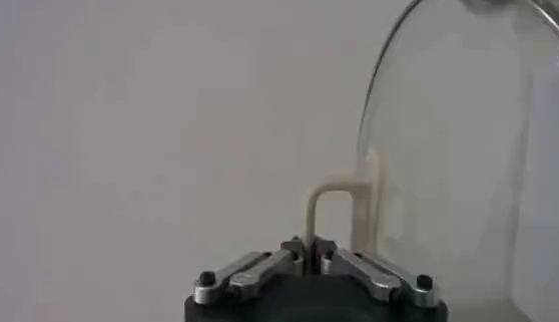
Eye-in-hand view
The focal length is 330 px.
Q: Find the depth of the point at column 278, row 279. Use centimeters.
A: About 15.1 cm.
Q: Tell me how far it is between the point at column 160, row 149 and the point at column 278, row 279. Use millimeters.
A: About 540 mm.
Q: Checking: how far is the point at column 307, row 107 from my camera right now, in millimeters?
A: About 577 mm.
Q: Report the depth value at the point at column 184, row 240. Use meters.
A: About 0.668 m.
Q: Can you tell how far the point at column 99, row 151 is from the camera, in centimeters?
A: About 65.1 cm.
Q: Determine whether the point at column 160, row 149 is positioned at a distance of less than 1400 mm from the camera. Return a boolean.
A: True
